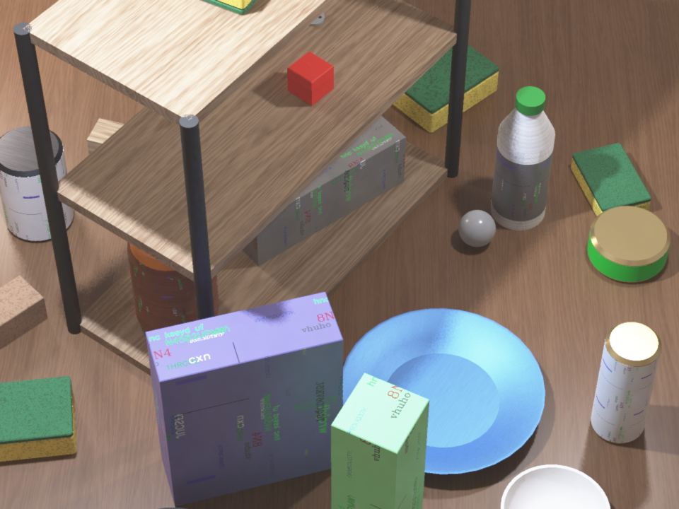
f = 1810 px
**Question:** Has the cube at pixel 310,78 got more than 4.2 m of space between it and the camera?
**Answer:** No

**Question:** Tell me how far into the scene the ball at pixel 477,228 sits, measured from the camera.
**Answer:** Approx. 1.92 m

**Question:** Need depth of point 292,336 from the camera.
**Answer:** Approx. 1.62 m

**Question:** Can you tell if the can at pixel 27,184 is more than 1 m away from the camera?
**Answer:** Yes

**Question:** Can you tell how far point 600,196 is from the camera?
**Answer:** Approx. 1.97 m

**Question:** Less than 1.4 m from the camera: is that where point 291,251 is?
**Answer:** No

